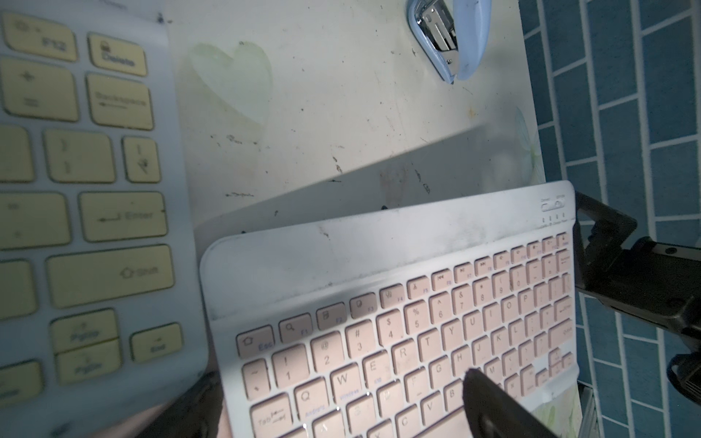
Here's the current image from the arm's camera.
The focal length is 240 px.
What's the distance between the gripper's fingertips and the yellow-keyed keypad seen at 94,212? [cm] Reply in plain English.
Distance is 9.6 cm.

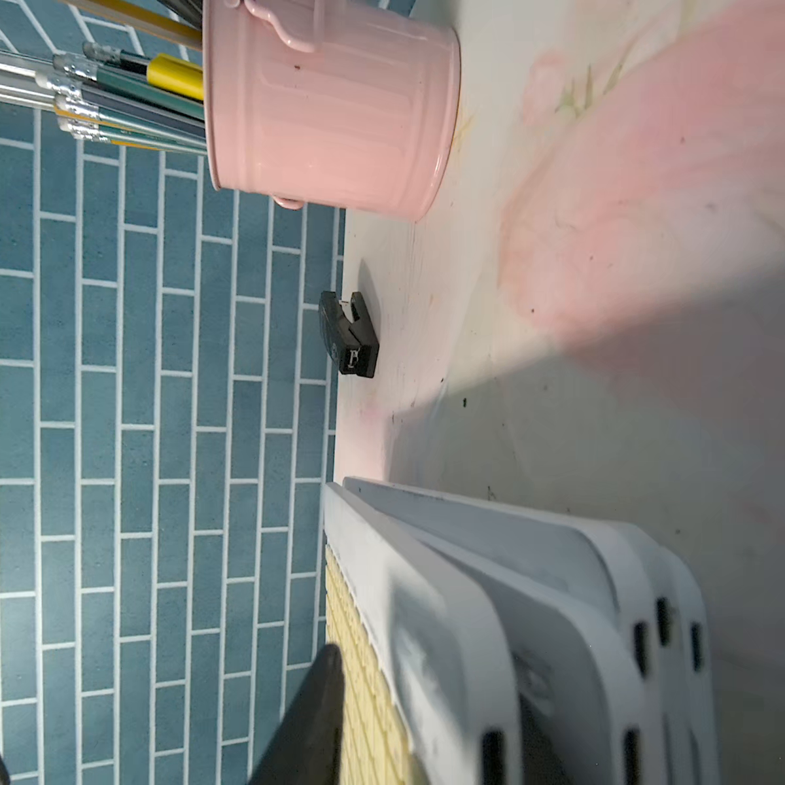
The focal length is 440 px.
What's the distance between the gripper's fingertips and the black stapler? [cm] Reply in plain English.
Distance is 28.3 cm.

